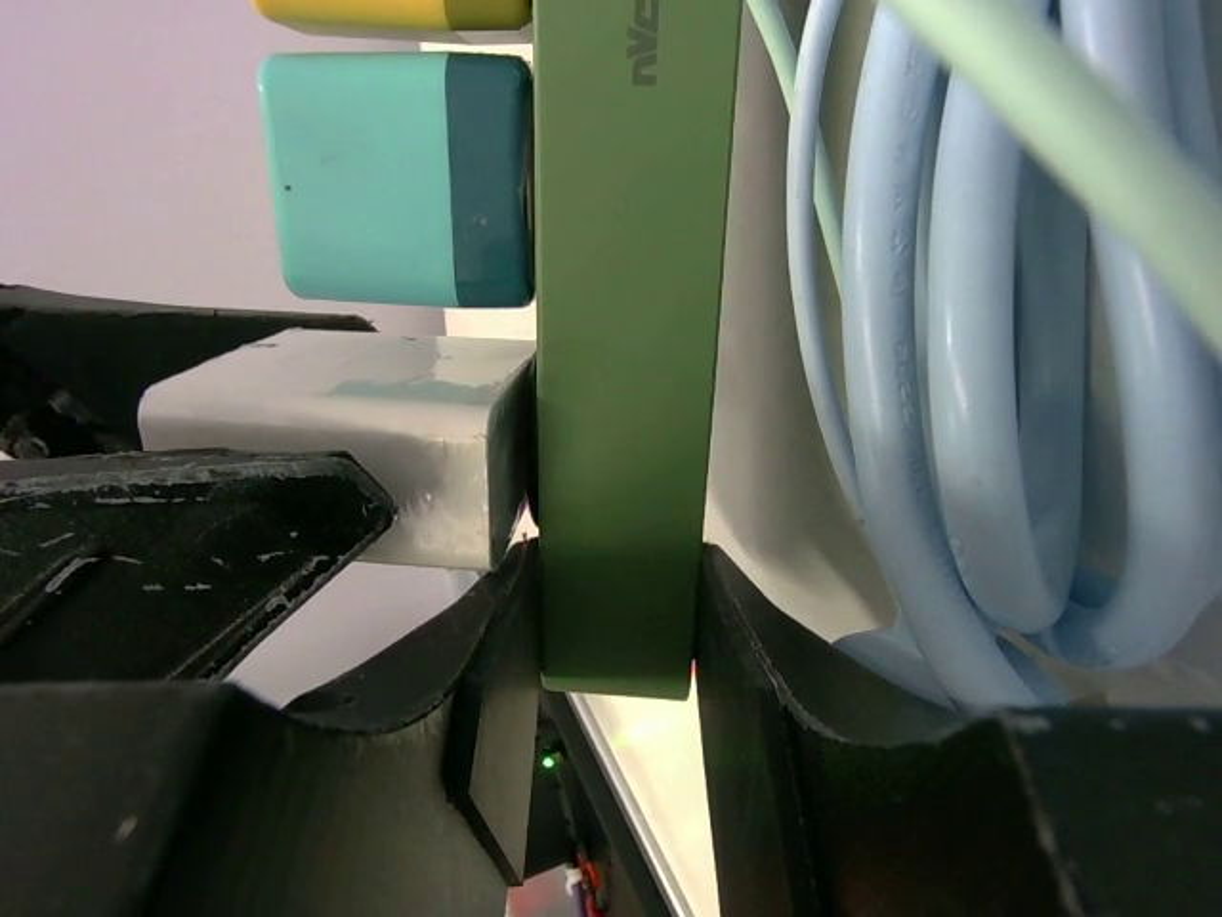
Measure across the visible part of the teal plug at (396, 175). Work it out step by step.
True span ≈ 3.9 cm
Opposite edges: (396, 54), (396, 302)
Span in the image = 302 - 54 = 248 px
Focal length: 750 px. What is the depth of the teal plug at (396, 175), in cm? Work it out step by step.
Depth = focal length * true span / span in the image = 750 * 3.9 / 248 = 11.8 cm
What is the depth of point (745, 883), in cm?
8.4
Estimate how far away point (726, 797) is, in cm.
9.8
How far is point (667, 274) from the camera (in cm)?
11.3
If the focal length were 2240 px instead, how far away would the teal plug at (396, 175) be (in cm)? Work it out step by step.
Depth = focal length * true span / span in the image = 2240 * 3.9 / 248 = 35.2 cm
